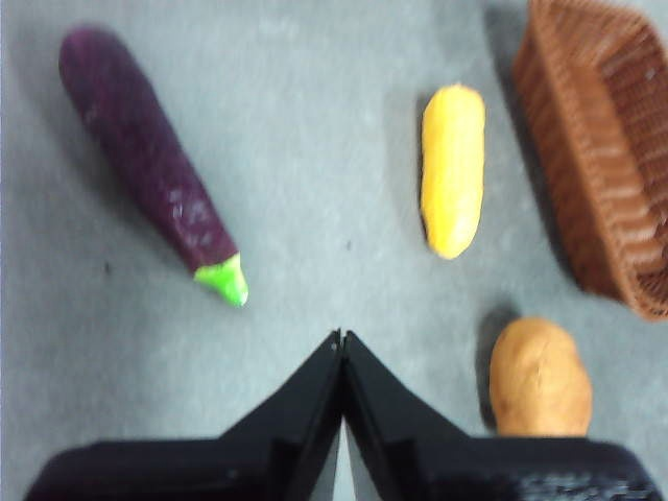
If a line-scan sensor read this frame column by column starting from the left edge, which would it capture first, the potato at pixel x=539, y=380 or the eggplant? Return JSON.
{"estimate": "the eggplant"}
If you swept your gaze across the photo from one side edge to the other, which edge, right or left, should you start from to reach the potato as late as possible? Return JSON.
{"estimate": "left"}
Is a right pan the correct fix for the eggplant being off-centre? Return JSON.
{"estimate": "no"}
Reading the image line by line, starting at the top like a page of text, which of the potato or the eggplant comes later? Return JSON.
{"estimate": "the potato"}
